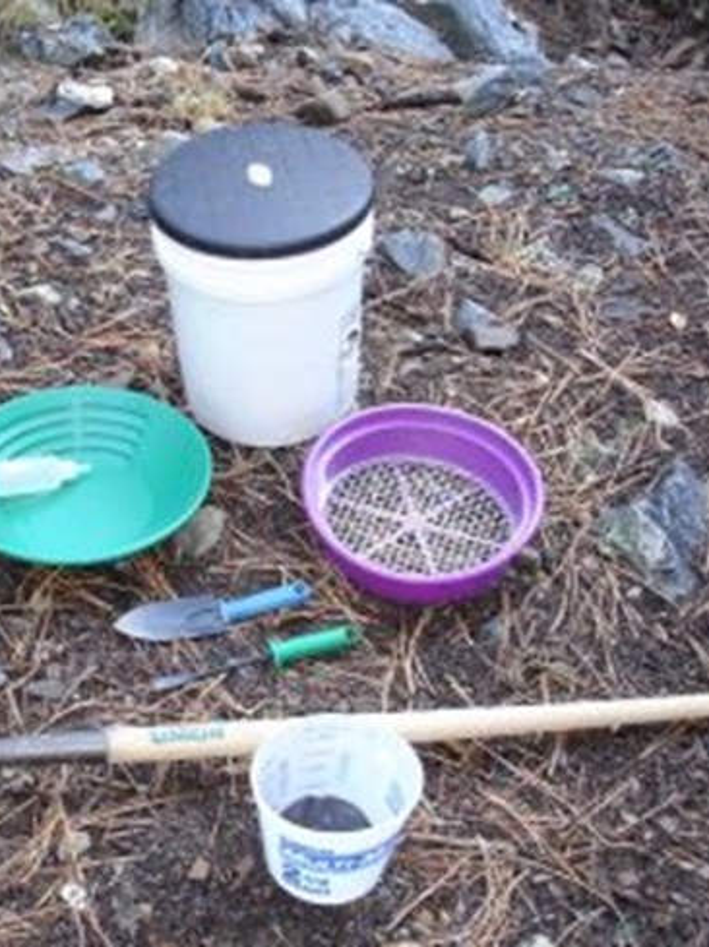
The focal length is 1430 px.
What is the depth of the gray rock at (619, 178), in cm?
256.2
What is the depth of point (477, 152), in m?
2.61
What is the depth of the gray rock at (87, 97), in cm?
281.8
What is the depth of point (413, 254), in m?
2.39
